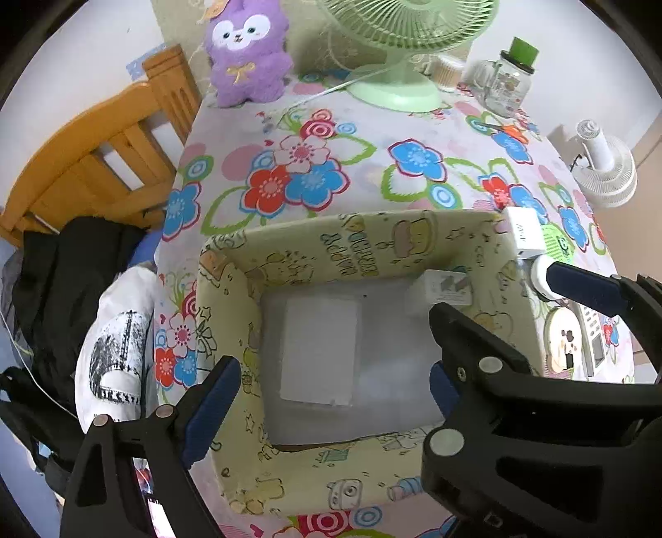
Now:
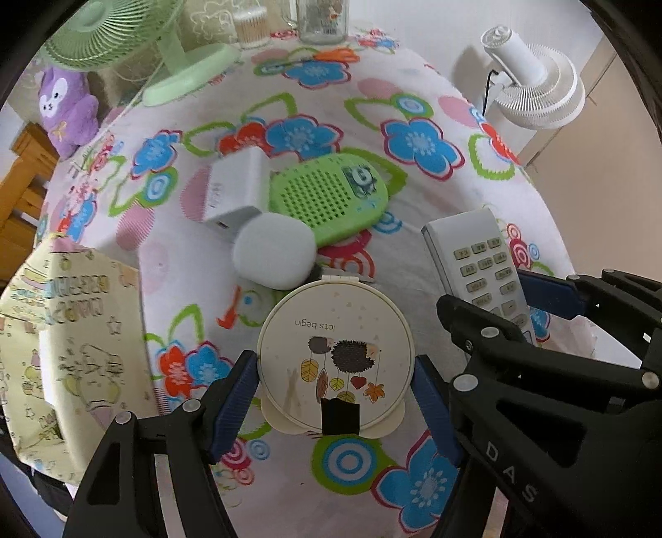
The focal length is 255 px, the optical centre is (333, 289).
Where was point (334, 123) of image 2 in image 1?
[539, 199]
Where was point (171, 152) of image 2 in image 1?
[441, 169]
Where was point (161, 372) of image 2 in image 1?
hidden
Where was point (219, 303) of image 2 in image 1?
hidden
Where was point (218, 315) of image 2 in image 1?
hidden
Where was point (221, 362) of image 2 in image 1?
hidden
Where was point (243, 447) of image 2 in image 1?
hidden
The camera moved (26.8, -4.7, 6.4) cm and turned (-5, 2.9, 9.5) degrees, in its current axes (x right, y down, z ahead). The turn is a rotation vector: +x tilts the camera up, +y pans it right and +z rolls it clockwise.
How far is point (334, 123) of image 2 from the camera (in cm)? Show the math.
In image 1: (539, 199)
Lens distortion: too large to triangulate
Depth ≈ 20.8 cm
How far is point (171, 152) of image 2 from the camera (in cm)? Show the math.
In image 1: (441, 169)
Lens distortion: too large to triangulate
Depth ≈ 20.4 cm
